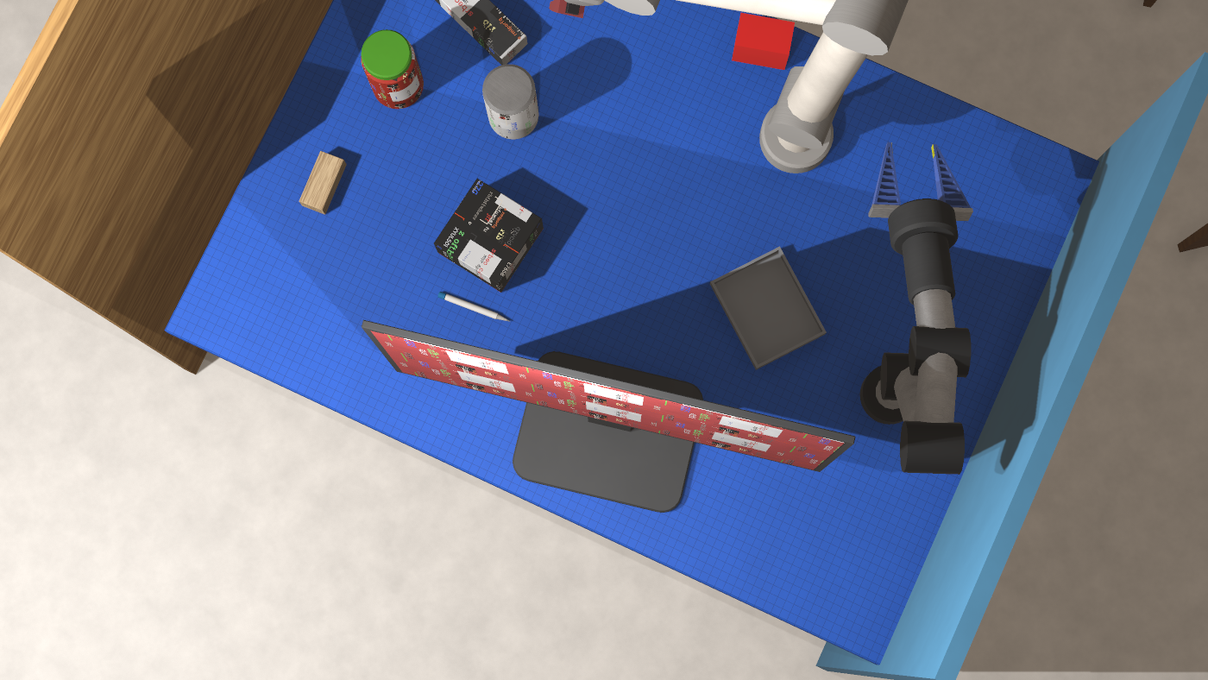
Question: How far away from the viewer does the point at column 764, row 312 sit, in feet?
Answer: ~7.9 feet

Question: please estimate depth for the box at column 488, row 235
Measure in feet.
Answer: ~7.8 feet

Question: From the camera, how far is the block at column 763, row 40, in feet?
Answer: ~7.9 feet

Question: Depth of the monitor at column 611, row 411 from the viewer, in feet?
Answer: ~7.0 feet

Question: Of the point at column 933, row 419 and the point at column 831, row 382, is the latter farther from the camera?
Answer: Yep

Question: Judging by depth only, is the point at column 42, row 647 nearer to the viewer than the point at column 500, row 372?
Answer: Nope

